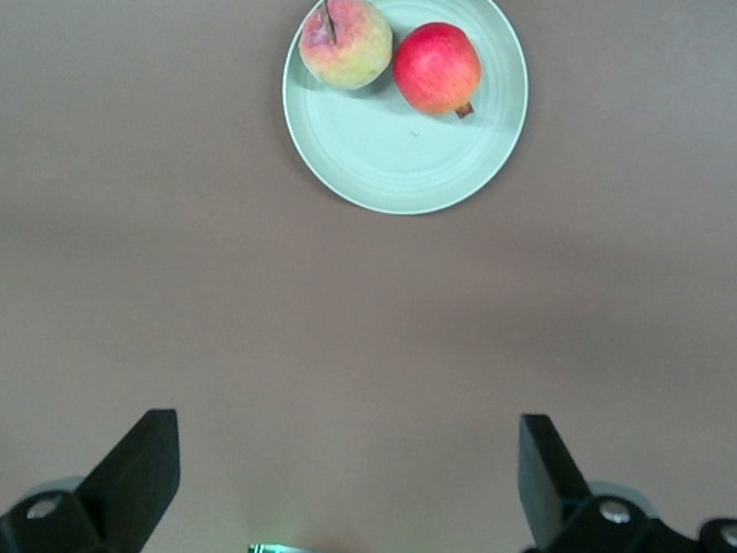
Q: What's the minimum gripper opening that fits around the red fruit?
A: About 7 cm
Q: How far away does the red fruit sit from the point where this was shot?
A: About 48 cm
